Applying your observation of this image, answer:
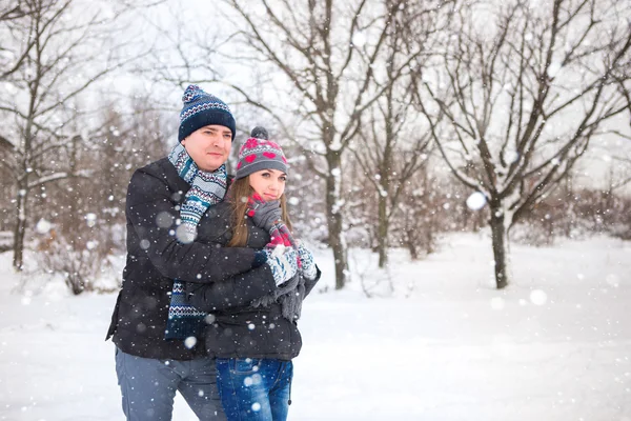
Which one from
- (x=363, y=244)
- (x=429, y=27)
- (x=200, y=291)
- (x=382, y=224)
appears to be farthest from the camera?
(x=363, y=244)

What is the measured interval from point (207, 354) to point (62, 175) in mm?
13055

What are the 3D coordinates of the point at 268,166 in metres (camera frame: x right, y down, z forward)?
(-0.20, -0.19, 1.90)

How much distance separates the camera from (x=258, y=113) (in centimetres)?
1220

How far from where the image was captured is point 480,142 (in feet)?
29.3

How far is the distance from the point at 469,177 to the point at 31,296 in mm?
9111

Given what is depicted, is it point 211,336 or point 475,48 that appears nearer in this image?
point 211,336

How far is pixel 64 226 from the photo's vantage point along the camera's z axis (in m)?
9.60

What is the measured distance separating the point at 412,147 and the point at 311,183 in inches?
583

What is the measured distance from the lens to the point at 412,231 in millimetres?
16500

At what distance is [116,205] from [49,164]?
291cm

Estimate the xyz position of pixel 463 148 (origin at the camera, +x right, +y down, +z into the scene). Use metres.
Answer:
(3.17, -1.32, 9.41)

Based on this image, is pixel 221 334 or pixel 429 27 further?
pixel 429 27

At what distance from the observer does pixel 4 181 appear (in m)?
15.3

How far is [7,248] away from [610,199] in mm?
37088

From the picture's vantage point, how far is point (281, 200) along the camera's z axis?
2020 mm

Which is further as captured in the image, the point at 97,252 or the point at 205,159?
the point at 97,252

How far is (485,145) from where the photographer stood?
8.97 metres

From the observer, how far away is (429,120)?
8906 millimetres

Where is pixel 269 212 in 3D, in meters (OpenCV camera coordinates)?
(-0.19, 0.01, 1.84)

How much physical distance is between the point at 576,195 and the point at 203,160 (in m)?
36.9

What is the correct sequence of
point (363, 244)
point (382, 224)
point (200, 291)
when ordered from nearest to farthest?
1. point (200, 291)
2. point (382, 224)
3. point (363, 244)

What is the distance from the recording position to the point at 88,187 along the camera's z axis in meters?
16.7
